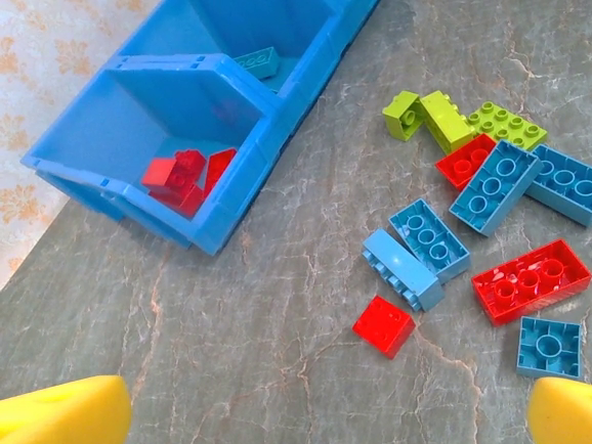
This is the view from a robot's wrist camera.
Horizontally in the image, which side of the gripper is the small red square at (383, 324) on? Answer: right
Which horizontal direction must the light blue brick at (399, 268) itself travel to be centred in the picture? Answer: left
